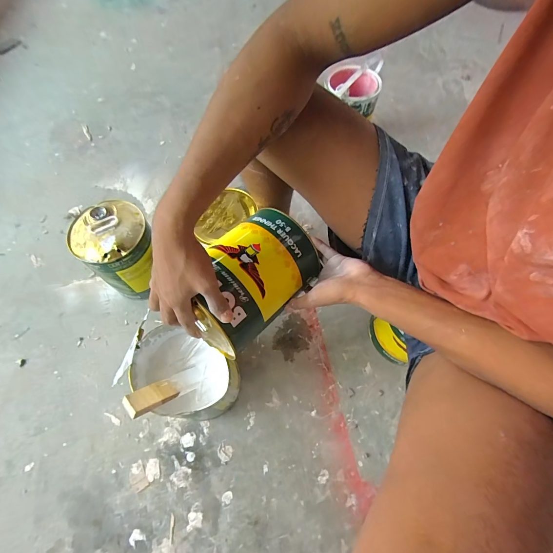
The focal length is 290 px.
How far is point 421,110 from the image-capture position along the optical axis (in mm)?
1232

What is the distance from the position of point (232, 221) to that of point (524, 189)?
504 millimetres

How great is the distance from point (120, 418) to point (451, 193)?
0.755 m

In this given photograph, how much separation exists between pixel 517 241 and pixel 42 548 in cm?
90.7

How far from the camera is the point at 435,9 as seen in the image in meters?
0.233

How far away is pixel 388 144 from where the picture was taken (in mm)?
402

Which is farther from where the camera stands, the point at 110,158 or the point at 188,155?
the point at 110,158

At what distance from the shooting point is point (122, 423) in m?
0.657

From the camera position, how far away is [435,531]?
0.697ft

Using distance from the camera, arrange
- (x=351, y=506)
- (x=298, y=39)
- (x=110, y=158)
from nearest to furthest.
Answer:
(x=298, y=39) → (x=351, y=506) → (x=110, y=158)

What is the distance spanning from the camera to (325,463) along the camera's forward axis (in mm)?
617

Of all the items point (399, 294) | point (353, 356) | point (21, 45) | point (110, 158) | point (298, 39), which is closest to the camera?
point (298, 39)

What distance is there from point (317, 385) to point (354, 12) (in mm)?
651

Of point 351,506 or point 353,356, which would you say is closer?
point 351,506

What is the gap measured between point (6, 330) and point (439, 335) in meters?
0.982

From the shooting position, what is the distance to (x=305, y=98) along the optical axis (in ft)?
1.106

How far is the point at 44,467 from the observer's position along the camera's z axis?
626 mm

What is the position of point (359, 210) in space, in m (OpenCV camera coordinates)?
(0.121, -0.097, 0.431)

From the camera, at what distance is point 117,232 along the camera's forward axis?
63.3 cm

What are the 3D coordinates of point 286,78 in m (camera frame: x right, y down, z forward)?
(0.010, -0.205, 0.304)

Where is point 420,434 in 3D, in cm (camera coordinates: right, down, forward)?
(14.0, 15.4, 28.7)

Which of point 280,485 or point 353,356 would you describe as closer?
point 280,485

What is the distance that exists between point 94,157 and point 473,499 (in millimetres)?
1297
